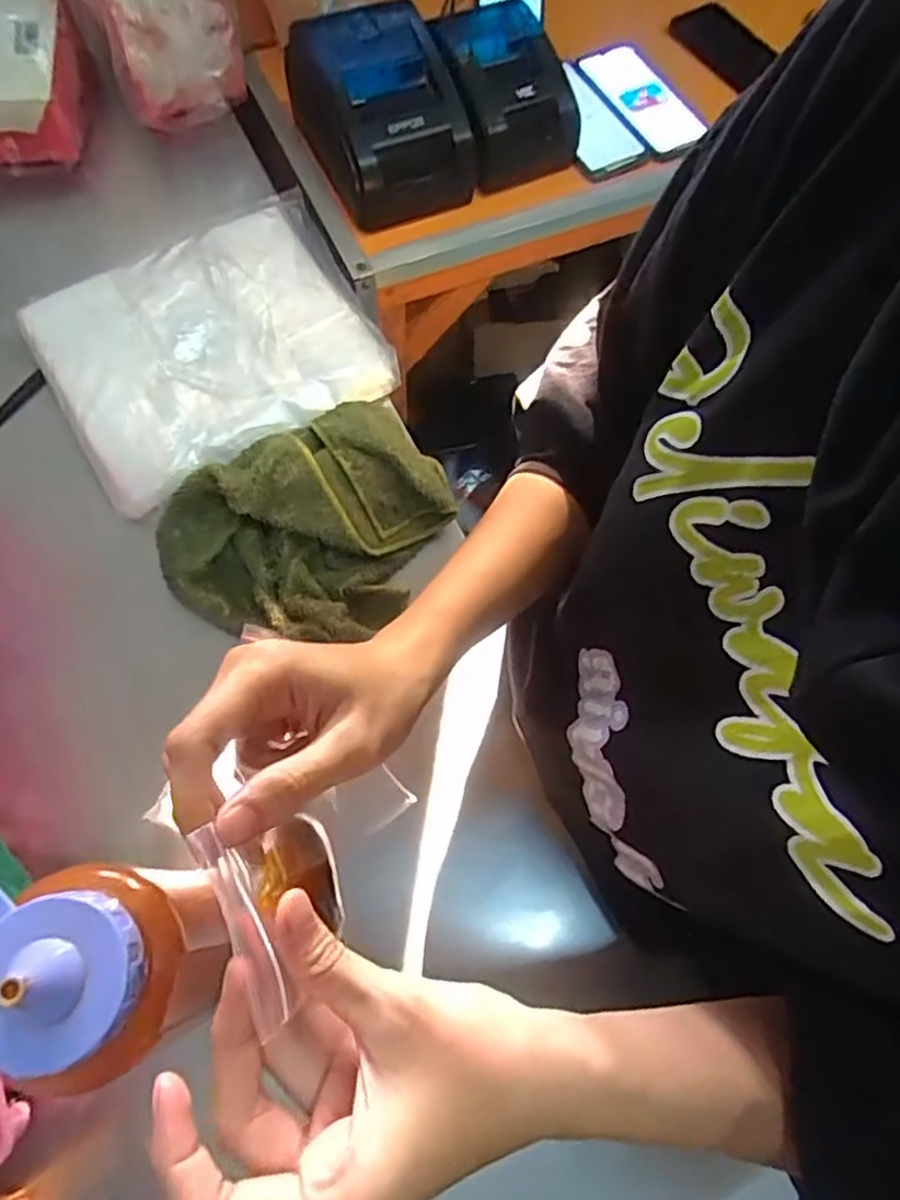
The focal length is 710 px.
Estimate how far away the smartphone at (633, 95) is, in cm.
78.5
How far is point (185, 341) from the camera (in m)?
0.58
